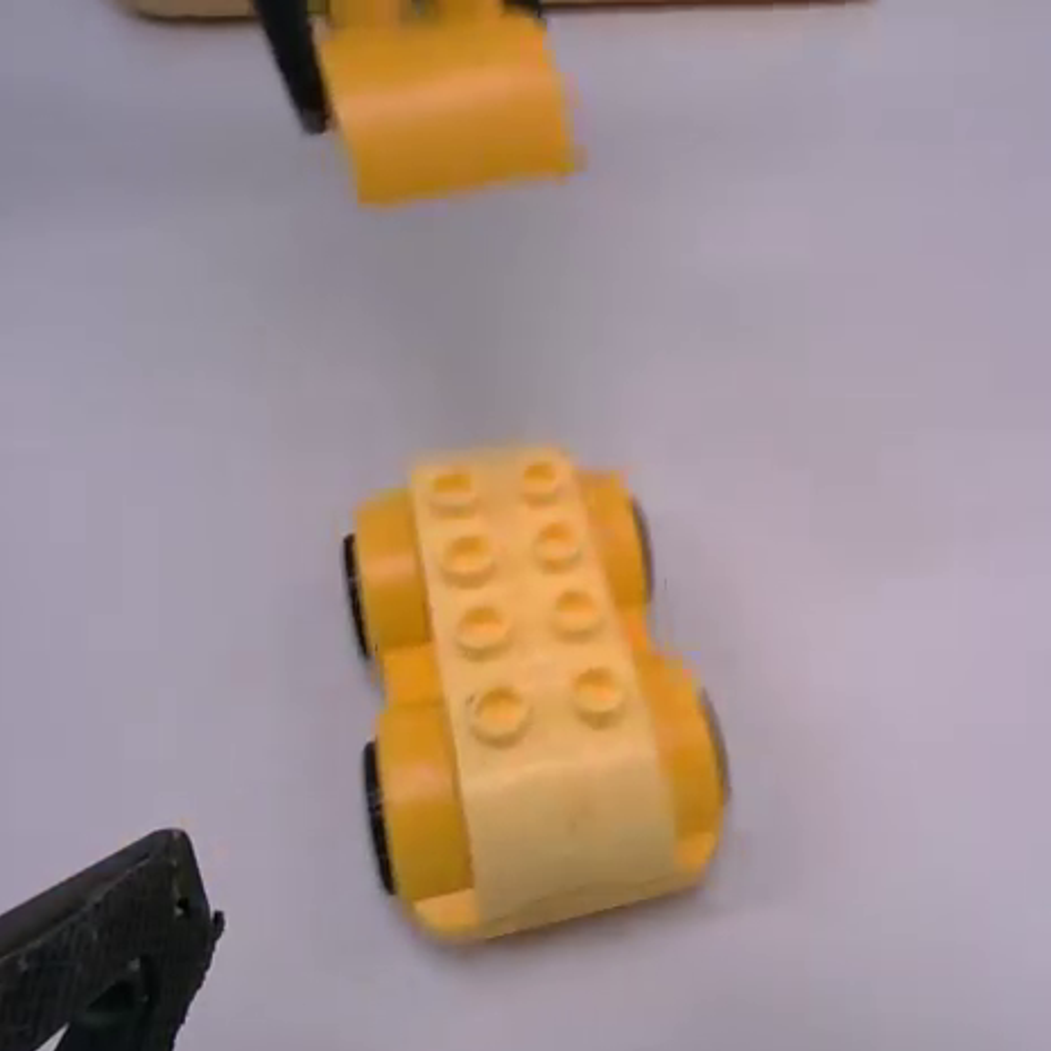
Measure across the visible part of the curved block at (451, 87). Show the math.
Real size ≈ 3.3 cm
Edges: (330, 108), (560, 70)
Size in pixels = sqrt((560 - 330)^2 + (108 - 70)^2) = 233 px
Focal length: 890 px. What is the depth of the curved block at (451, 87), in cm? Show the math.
Depth = focal length * real size / size in pixels = 890 * 3.3 / 233 = 12.6 cm
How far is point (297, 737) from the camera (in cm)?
17.9
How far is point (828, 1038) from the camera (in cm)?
15.1
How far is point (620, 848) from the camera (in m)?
0.143
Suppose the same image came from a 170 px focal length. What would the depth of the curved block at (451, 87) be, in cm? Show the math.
Depth = focal length * real size / size in pixels = 170 * 3.3 / 233 = 2.4 cm
